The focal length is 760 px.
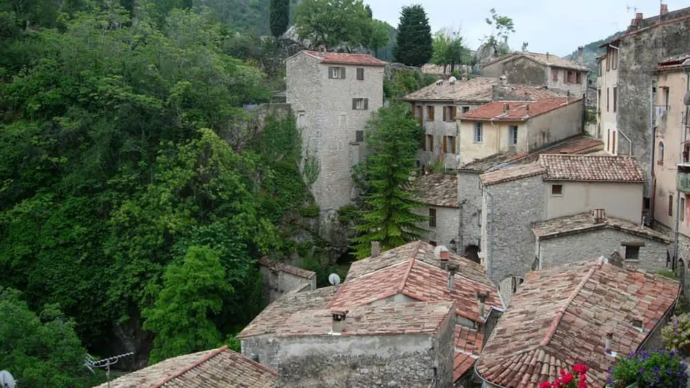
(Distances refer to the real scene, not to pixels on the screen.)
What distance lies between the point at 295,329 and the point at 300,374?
87cm

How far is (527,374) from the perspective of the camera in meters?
14.9

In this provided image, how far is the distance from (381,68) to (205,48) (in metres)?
10.6

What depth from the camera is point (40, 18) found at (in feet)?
162

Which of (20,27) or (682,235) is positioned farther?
(20,27)

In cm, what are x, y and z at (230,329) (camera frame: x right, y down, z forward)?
(-509, 602, 3381)

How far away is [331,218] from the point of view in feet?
144

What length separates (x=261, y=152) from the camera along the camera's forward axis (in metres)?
42.6

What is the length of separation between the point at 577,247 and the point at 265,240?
15.9 meters

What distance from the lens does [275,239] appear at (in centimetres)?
3775

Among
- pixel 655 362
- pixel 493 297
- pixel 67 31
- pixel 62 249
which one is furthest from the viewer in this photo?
pixel 67 31

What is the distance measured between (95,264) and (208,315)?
6.62 m

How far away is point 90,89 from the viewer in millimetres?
38969

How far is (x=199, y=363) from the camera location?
2038 cm

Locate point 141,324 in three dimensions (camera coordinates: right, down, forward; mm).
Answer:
(-9544, 6104, 35531)

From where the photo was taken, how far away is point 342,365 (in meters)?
13.6

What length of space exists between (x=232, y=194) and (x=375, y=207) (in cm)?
747

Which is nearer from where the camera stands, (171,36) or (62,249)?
(62,249)

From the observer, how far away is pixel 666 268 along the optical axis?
25.5 m

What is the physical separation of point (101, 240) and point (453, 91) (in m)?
23.5

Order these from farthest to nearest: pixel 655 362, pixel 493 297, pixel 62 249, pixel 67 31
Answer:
1. pixel 67 31
2. pixel 62 249
3. pixel 493 297
4. pixel 655 362

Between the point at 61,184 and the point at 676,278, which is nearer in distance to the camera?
the point at 676,278

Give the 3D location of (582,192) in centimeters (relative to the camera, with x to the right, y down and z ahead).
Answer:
(895, -5, 2859)
